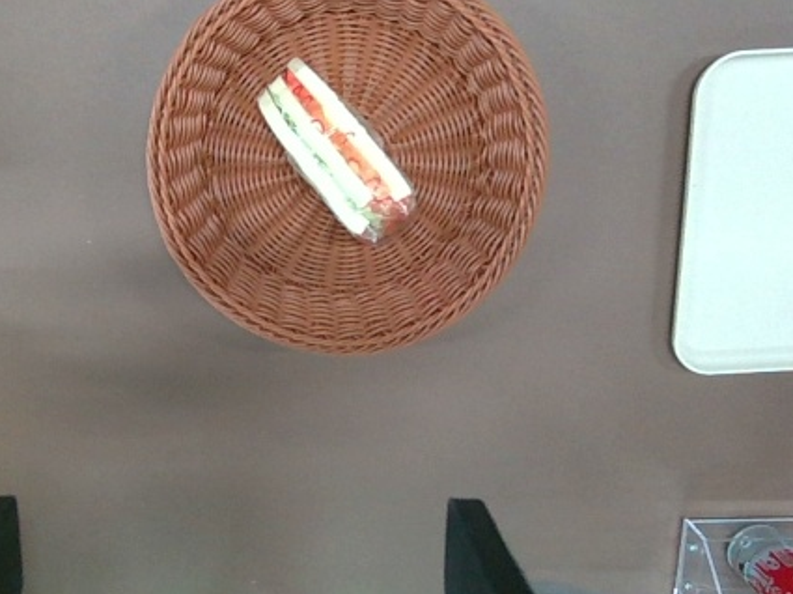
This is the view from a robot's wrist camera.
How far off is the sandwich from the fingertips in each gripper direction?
4.3 cm right, 8.4 cm up, 34.3 cm forward.
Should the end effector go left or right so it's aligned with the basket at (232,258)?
Left.
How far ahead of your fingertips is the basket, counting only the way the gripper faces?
42.4 cm.
